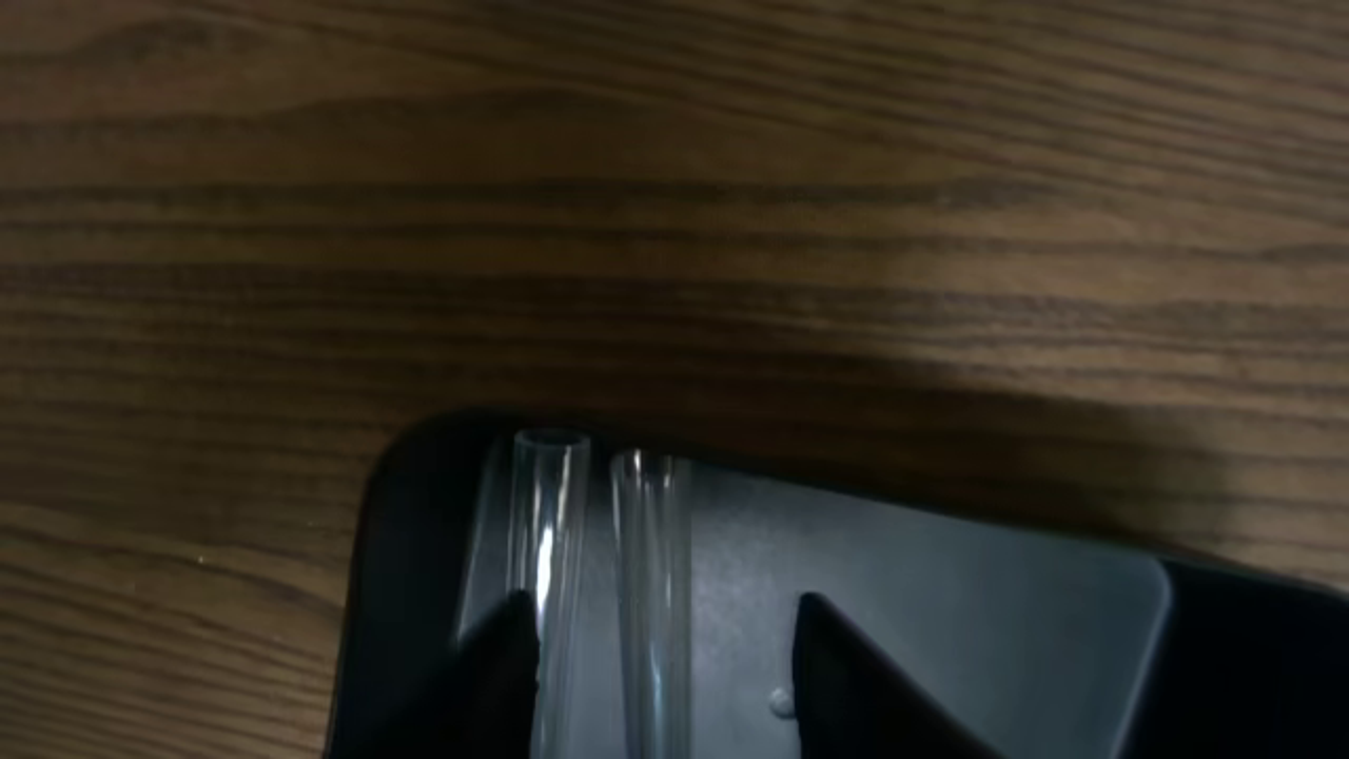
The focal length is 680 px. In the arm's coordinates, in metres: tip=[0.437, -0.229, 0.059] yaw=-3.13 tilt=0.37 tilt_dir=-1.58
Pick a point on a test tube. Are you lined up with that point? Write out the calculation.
Test tube: at (648, 473)
Going straight down, the gripper lands at: (665, 510)
Error right in the image ≈ -0.004 m
Error up in the image ≈ 0.009 m
Image right, in the arm's axes = (cos(yaw), sin(yaw)) = (cos(-3.13), sin(-3.13)) = (-1.000, -0.012)
Image up, in the arm's axes = (-sin(yaw), cos(yaw)) = (0.012, -1.000)
Move = error right × image right + error up × image up = -0.004 × (-1.000, -0.012) + 0.009 × (0.012, -1.000) = (0.004, -0.009) m
Goal = tip + move = (0.437, -0.229) + (0.004, -0.009) = (0.441, -0.238) m
Length of the move = √(0.004² + (-0.009)²) = 0.010 m
Lined up (within 0.02 m)? 0.010 < 0.02, so yes
